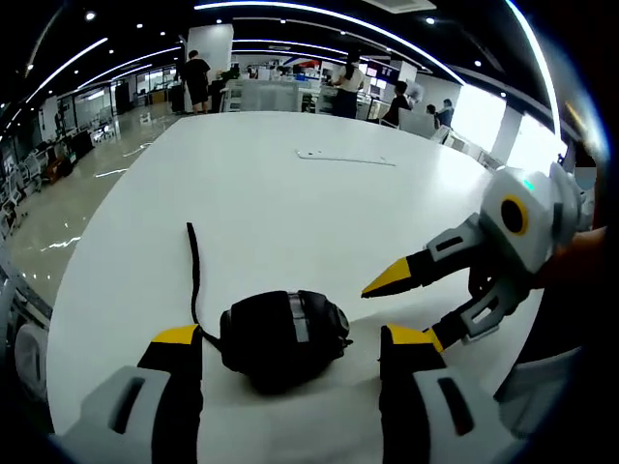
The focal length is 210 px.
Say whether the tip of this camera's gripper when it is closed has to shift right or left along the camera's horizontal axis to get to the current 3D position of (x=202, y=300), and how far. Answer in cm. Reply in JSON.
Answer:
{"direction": "left", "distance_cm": 10.9}

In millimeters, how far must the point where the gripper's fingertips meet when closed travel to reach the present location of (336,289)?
111

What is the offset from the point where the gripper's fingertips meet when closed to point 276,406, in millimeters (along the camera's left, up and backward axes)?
(26, -84, -11)

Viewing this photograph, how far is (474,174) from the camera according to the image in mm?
817

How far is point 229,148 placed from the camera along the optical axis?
1.529 feet

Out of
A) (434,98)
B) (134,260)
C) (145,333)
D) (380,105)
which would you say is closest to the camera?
(145,333)

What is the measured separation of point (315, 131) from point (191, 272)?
0.637m

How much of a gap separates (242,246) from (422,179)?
534mm

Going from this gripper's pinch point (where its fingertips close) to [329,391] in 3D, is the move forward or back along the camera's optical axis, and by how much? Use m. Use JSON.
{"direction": "forward", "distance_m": 0.025}

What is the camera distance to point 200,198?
30.5 centimetres

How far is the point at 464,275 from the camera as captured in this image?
26.0cm

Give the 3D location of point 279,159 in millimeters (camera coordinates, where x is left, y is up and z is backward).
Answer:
(56, 173, -439)

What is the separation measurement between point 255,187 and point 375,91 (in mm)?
4143

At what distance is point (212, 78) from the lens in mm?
3749

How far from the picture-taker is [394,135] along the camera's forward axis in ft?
2.965

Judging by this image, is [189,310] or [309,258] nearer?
[189,310]

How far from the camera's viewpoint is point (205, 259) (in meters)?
0.225

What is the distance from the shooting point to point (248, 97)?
1321 mm

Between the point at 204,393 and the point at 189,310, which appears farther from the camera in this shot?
the point at 189,310

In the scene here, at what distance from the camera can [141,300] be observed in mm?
168

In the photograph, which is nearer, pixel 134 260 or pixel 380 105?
pixel 134 260

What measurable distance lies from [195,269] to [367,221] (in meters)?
0.257

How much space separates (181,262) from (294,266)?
0.139 meters

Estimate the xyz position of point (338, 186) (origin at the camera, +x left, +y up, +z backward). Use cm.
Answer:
(-6.7, 9.8, -38.7)

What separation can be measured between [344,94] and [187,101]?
4.063 meters

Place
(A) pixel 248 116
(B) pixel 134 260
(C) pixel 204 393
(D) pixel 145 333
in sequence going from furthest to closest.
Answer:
(A) pixel 248 116
(B) pixel 134 260
(D) pixel 145 333
(C) pixel 204 393

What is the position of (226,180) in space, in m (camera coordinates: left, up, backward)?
(0.143, 0.105, -0.352)
